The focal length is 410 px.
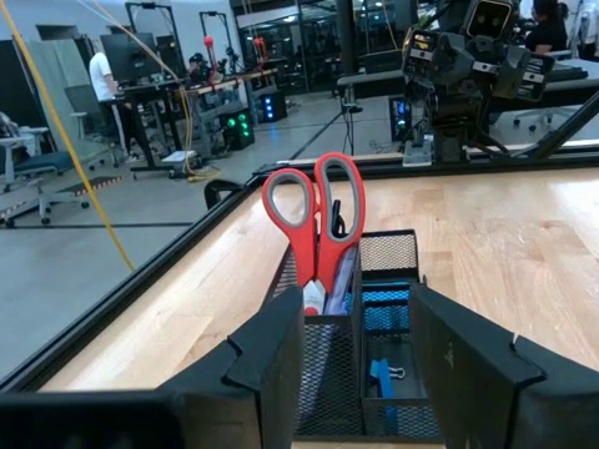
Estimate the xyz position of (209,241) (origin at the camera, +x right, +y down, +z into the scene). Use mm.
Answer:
(-130, 25, 590)

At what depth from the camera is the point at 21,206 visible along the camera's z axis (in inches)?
151.36

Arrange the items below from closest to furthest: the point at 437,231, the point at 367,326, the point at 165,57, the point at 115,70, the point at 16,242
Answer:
the point at 367,326 → the point at 437,231 → the point at 16,242 → the point at 115,70 → the point at 165,57

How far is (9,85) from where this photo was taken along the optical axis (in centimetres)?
390.9

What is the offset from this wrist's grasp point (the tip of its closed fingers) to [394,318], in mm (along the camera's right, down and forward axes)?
(69, 63, 243)

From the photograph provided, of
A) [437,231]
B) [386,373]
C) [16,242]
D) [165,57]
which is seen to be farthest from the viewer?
[165,57]

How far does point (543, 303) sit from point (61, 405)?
39.2 cm

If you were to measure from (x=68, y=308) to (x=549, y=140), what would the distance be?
232.7 cm

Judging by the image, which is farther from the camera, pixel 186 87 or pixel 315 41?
pixel 315 41

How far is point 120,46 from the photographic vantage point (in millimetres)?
4207

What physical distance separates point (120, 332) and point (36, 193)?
4601 millimetres

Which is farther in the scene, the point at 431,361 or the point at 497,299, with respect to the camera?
the point at 497,299

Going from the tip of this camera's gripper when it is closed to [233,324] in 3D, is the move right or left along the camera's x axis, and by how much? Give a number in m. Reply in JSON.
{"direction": "left", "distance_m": 0.078}

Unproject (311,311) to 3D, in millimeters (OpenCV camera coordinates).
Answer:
(8, 56, 259)

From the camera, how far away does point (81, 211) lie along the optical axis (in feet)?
12.490

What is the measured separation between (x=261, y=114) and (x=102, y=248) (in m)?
3.167

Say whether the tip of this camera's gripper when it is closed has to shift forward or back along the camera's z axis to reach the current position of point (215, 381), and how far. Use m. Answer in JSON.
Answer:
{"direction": "back", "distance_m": 0.050}

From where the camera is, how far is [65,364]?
37.1 cm

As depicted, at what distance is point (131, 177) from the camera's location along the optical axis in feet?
15.261

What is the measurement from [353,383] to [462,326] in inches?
7.69

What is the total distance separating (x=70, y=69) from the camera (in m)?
5.174

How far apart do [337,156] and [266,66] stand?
17.694 ft

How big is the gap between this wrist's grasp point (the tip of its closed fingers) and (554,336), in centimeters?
28.0

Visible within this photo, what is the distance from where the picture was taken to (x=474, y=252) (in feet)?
1.460

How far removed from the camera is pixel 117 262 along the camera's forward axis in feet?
8.683

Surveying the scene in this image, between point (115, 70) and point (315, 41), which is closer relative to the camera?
point (115, 70)

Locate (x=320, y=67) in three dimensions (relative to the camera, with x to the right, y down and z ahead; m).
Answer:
(0.276, -2.074, 5.354)
